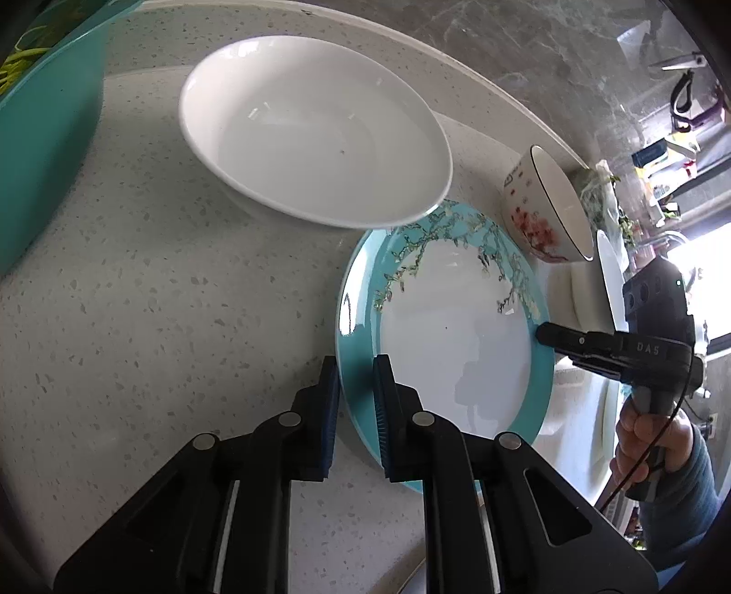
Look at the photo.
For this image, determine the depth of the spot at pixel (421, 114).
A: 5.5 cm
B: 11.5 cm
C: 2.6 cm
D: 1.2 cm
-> B
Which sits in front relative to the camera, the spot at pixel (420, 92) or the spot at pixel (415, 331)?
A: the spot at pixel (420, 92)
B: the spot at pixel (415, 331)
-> B
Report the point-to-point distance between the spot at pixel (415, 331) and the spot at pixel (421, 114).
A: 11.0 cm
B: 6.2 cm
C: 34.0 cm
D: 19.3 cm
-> A
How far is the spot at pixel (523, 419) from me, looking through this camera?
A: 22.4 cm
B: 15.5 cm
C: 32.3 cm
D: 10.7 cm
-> B
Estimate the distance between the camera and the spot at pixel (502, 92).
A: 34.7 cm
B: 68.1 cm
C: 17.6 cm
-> C
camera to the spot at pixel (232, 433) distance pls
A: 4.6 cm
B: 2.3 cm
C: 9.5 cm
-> C
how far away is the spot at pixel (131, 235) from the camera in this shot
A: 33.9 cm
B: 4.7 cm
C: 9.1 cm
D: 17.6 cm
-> C
